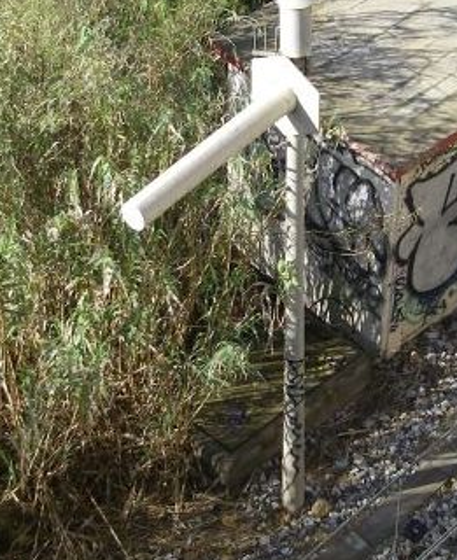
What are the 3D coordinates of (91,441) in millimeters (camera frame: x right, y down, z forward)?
(-813, 965, 8079)

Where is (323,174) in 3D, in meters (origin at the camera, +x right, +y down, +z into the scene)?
(0.62, -0.69, 8.79)

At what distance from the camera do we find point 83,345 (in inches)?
293

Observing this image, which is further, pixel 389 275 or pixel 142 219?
pixel 389 275

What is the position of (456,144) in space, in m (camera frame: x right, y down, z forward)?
(1.43, -0.86, 8.49)

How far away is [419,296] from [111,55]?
266 centimetres

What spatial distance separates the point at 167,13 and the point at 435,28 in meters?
1.84

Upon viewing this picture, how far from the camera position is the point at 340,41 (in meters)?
9.20

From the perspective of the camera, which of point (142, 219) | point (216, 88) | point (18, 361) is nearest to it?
point (142, 219)

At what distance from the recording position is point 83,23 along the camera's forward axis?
8.37 metres

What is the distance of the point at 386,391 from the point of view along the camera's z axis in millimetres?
9213

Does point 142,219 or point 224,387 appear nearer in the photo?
point 142,219

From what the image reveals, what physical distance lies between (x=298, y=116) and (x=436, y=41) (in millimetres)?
2625

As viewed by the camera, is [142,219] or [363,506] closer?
[142,219]

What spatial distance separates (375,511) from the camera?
8.50m

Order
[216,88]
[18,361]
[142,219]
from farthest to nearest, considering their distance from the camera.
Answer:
1. [216,88]
2. [18,361]
3. [142,219]

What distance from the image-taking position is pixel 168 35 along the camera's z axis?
8944mm

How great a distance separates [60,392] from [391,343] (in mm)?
2649

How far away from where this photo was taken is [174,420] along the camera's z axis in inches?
320

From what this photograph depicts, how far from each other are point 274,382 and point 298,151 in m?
2.39

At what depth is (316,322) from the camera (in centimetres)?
948

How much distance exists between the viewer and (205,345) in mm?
8296

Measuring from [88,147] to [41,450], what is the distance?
6.16 feet
